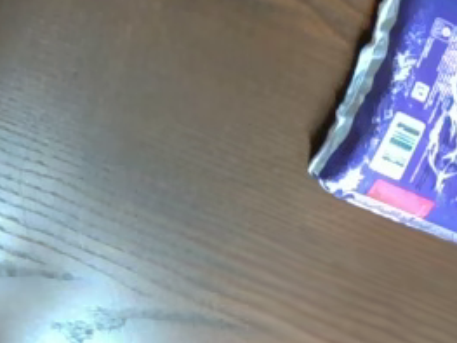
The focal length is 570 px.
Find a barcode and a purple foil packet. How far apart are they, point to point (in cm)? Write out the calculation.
Barcode: pixel (405, 129), depth ≈ 29.6 cm
Purple foil packet: pixel (440, 152), depth ≈ 30.2 cm
Offset in the image plane ≈ 2.4 cm
Depth offset = 30.2 - 29.6 = 0.6 cm
Total distance = sqrt(offset in the image plane^2 + depth offset^2) = sqrt(2.4^2 + 0.6^2) = 2.5 cm
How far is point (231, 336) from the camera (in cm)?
34.9
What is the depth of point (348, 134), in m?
0.310
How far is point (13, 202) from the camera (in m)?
0.308
